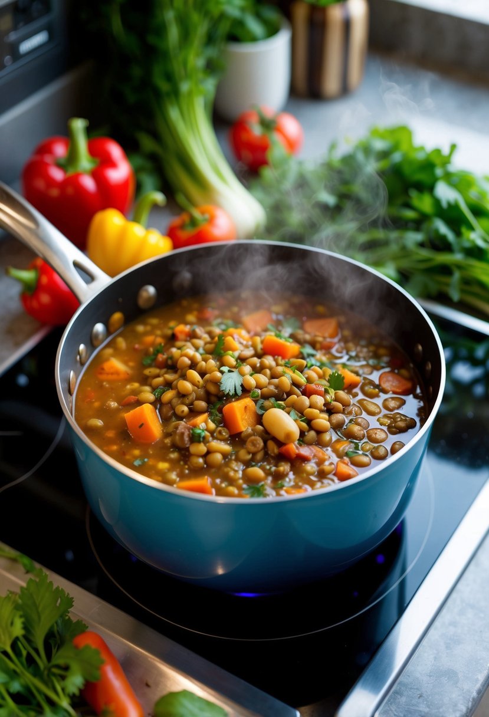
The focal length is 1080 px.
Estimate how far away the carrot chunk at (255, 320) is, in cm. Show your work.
Endpoints: (244, 328), (271, 314)
Actual size ≈ 2.0 cm
Apparent size = √((271 - 244)² + (328 - 314)²) = 30 px
Depth = focal length · actual size / apparent size = 1080 · 2.0 / 30 = 72.0 cm
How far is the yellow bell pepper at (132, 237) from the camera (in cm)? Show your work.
Endpoints: (87, 236), (165, 204)
Actual size ≈ 6.1 cm
Apparent size = √((165 - 87)² + (236 - 204)²) = 84 px
Depth = focal length · actual size / apparent size = 1080 · 6.1 / 84 = 78.4 cm
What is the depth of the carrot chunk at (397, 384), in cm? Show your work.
Endpoints: (378, 380), (413, 385)
Actual size ≈ 2.2 cm
Apparent size = √((413 - 378)² + (385 - 380)²) = 35 px
Depth = focal length · actual size / apparent size = 1080 · 2.2 / 35 = 67.9 cm
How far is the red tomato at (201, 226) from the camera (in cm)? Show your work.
Endpoints: (166, 233), (233, 223)
Actual size ≈ 5.0 cm
Apparent size = √((233 - 166)² + (233 - 223)²) = 68 px
Depth = focal length · actual size / apparent size = 1080 · 5.0 / 68 = 79.4 cm
